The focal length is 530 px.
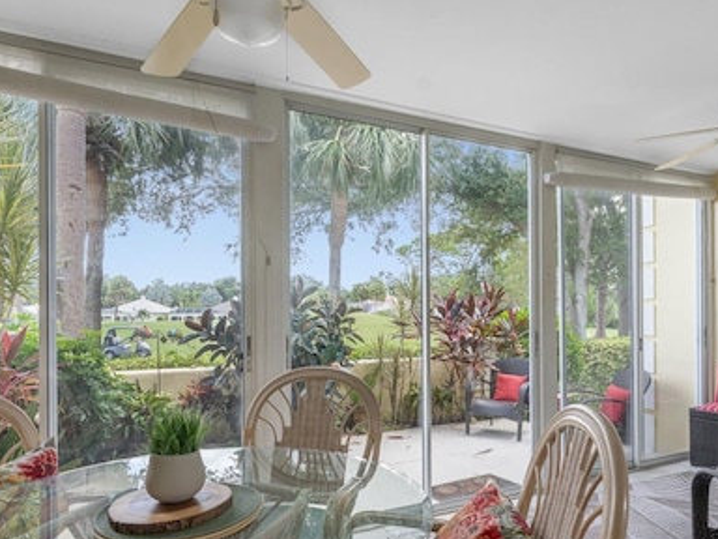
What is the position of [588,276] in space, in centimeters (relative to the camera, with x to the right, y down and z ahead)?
(176, 6, 396)

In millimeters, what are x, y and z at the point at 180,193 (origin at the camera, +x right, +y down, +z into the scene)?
(-893, -369, 2764)

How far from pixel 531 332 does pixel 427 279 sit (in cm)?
90

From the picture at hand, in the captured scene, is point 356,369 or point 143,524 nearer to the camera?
point 143,524

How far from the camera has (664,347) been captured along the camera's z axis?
4.35 metres

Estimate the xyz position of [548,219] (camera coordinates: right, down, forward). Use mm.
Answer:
(1333, -335, 3672)

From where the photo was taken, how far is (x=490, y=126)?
3.48 m

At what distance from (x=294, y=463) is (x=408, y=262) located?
1.68 metres

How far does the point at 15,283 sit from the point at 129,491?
1433 millimetres

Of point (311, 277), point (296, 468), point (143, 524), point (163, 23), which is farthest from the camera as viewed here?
point (311, 277)

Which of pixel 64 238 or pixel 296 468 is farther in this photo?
pixel 64 238

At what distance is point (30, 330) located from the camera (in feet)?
8.17

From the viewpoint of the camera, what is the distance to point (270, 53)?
2524 mm

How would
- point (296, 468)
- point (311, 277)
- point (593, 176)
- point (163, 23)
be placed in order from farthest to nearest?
1. point (593, 176)
2. point (311, 277)
3. point (163, 23)
4. point (296, 468)

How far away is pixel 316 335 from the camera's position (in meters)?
3.01

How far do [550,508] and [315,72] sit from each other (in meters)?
2.26

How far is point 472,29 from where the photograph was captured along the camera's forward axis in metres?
2.30

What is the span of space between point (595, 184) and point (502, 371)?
148 centimetres

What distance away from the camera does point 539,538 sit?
3.68 feet

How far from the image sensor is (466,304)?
3455mm

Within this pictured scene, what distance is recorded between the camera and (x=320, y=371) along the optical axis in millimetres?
2165

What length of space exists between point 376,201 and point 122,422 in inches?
71.9

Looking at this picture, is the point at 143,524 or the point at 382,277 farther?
the point at 382,277
